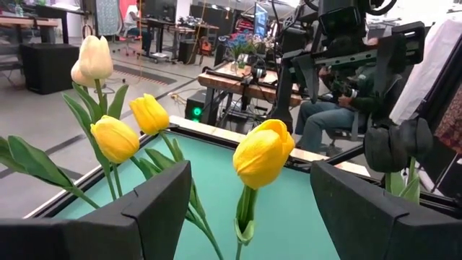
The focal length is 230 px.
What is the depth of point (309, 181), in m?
0.689
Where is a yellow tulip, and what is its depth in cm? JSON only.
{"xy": [265, 147], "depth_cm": 13.9}
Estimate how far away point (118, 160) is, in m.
0.215
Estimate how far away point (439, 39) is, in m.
2.795
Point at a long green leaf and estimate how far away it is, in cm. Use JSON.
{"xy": [31, 157], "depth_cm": 19.0}
